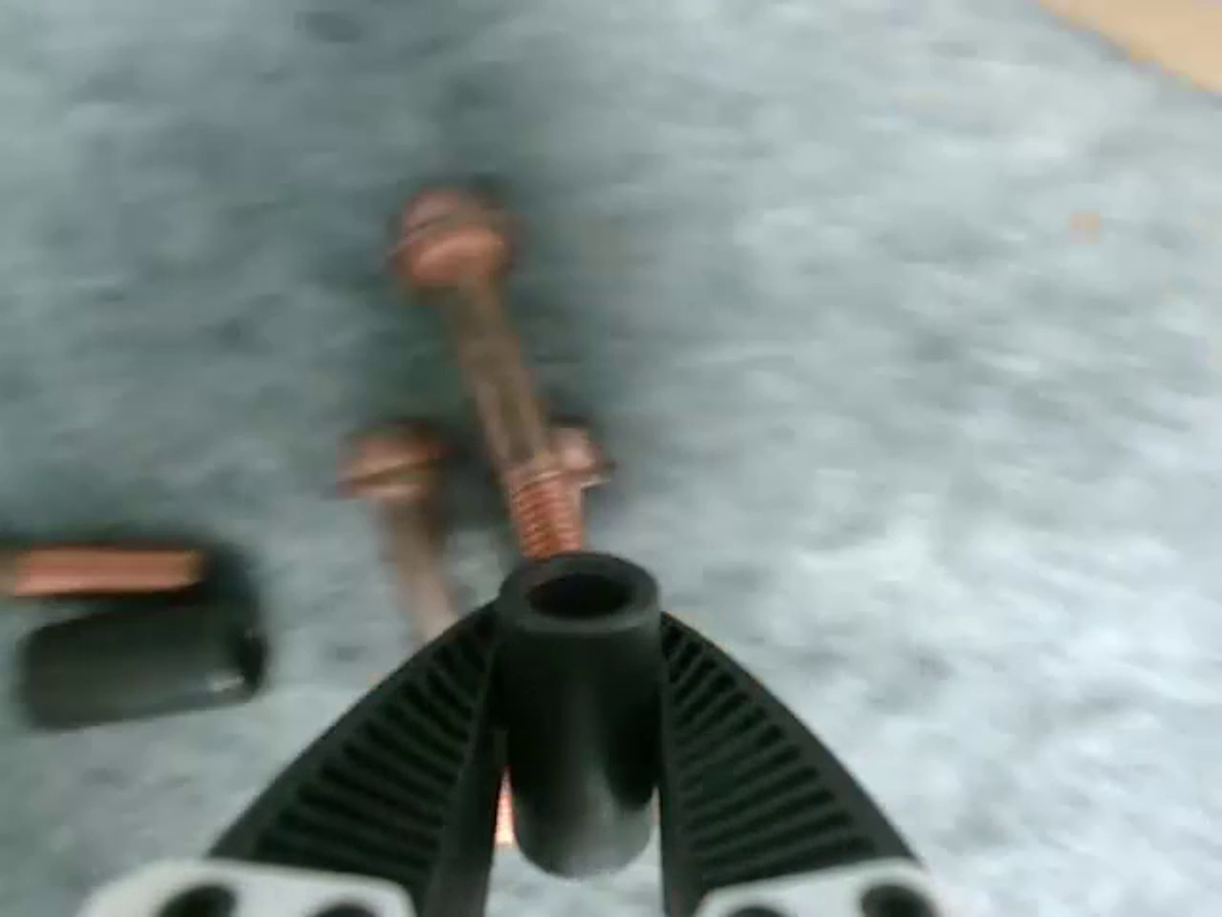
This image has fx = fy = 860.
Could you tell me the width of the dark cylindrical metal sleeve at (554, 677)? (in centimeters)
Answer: It's about 1.9 centimeters across.
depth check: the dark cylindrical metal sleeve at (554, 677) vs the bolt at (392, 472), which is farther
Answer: The bolt.
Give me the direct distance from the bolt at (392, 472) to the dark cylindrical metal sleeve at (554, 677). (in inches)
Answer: 2.1 inches
